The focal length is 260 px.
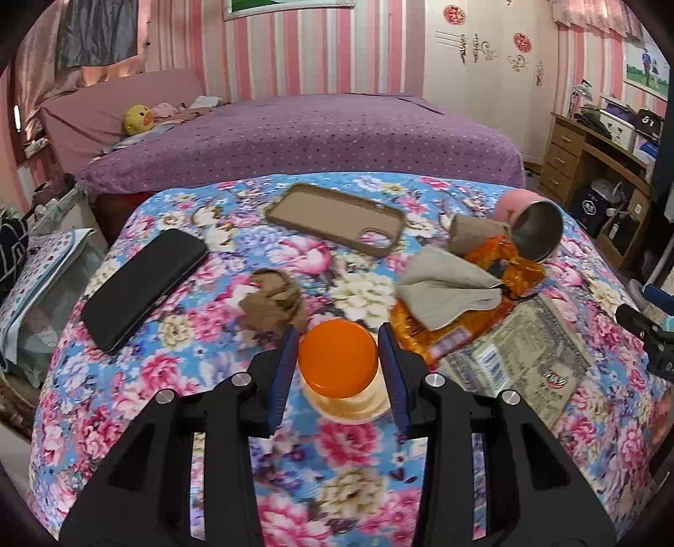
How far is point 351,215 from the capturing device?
279 mm

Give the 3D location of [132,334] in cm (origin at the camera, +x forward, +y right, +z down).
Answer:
(16.5, -17.3, 5.6)

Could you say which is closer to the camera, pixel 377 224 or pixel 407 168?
pixel 377 224

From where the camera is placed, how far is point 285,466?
112 mm

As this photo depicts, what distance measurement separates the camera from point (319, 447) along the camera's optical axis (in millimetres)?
122

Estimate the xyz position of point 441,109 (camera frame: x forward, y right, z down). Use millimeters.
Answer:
(1239, 617, -933)

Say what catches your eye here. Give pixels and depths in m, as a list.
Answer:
- orange snack wrapper (506, 269): 0.194 m
- tan phone case (337, 217): 0.277 m
- black phone (143, 286): 0.191 m
- small orange plastic cup (339, 358): 0.121 m
- cardboard tube (476, 234): 0.199 m
- flat printed wrapper (522, 358): 0.142 m

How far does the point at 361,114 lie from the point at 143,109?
1461 mm

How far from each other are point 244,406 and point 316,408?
0.08m

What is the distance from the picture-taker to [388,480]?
104 millimetres

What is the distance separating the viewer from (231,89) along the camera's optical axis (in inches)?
83.36

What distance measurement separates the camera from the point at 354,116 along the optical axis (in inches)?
34.01

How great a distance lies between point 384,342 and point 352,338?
0.03 meters

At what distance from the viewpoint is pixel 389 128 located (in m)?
0.79

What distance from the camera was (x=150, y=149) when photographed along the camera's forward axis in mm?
814

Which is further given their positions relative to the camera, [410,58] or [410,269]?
[410,58]

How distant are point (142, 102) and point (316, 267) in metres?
2.12

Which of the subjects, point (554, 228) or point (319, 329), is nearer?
point (319, 329)
